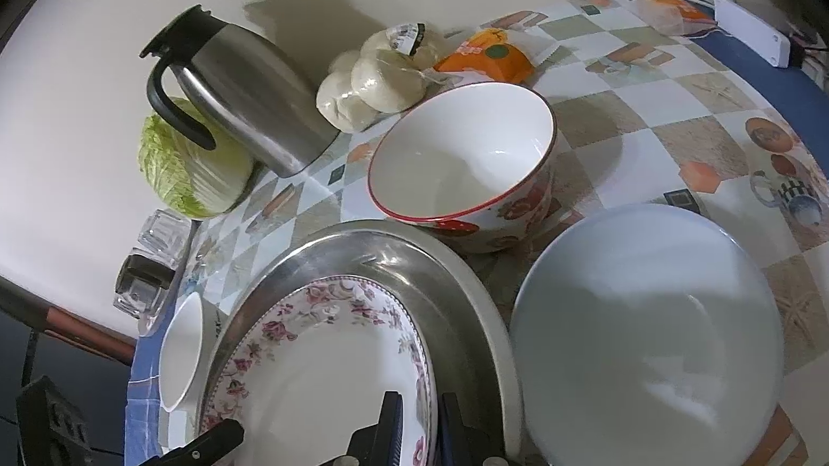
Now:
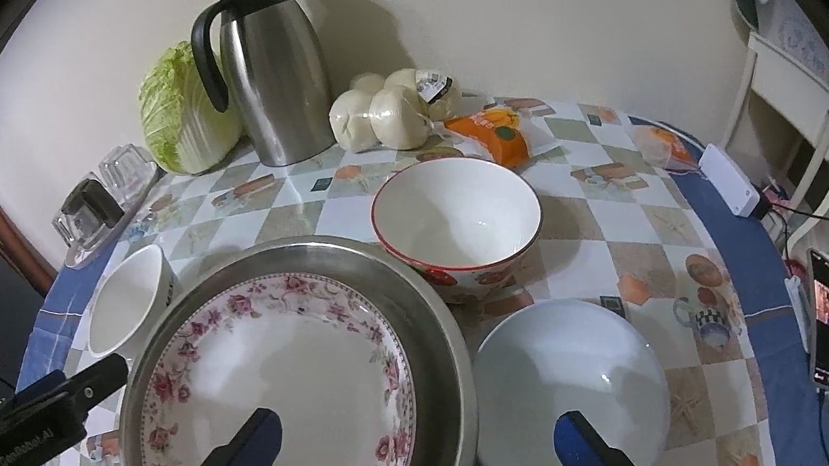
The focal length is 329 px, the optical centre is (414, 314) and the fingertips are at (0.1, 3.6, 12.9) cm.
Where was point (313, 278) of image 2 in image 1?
[329, 281]
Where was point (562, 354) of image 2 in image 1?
[630, 278]
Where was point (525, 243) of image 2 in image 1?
[542, 157]
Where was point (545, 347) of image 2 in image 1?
[606, 274]
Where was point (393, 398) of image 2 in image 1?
[422, 387]
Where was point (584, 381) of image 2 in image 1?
[666, 306]
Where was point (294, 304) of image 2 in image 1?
[323, 315]
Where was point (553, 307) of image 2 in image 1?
[601, 222]
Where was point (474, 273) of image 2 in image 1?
[491, 210]
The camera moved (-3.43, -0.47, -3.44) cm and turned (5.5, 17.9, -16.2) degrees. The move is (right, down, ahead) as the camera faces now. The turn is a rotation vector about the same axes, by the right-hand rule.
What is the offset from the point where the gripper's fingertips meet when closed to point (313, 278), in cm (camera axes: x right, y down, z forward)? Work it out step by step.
Same point in image 1: (329, 281)
Lens distortion: small
Corrected for the turn = (329, 281) rotated by (-5.5, -17.9, 16.2) degrees = (219, 269)
Disparity in x = 219 − 313 = -94 px
Pixels from centre = 219 − 414 = -195 px
Depth = (focal length × move right − pixels from centre × move ahead) ÷ disparity = (329 × (-3.43) − (-195) × (-3.44)) ÷ (-94) = (-1128.47 − 670.8) ÷ (-94) = -1799.27 ÷ (-94) = 19.1 cm
Right of the camera ≈ -6.1 cm
Down from the camera ≈ -2.2 cm
From the fingertips = (right, down, depth) − fingertips = (-6.1, -2.2, 19.1) − (0.1, 3.6, 12.9) = (-6.2, -5.8, 6.2) cm
Between the fingers? no
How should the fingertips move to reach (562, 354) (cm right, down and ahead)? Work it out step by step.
Same point in image 1: (630, 278)
Lens distortion: too large to triangulate
Depth by eye ≈ 18.3 cm
Right of the camera ≈ 8.9 cm
Down from the camera ≈ 2.4 cm
From the fingertips = (right, down, depth) − fingertips = (8.9, 2.4, 18.3) − (0.1, 3.6, 12.9) = (8.8, -1.2, 5.4) cm
Between the fingers? no
